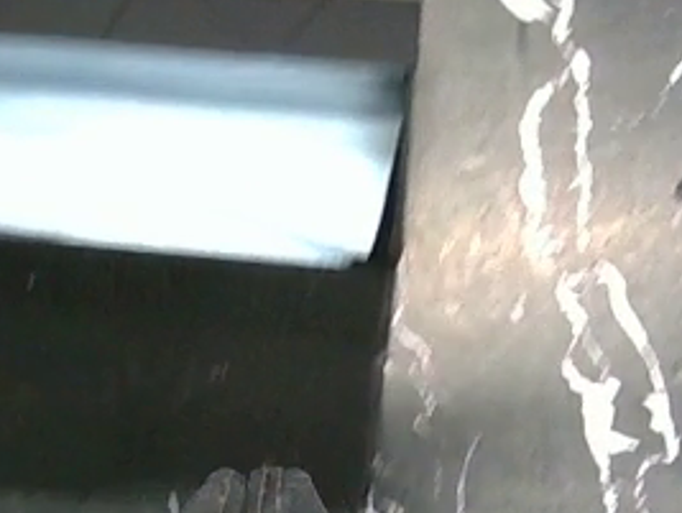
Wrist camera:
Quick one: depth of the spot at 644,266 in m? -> 0.220m.
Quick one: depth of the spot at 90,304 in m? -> 0.219m.
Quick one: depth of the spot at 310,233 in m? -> 0.222m.
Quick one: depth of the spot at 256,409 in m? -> 0.216m.
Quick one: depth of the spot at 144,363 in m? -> 0.217m.
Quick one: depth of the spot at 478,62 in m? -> 0.226m.
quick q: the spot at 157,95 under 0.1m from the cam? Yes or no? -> No.
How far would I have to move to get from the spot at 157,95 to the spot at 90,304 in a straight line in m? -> 0.048m.
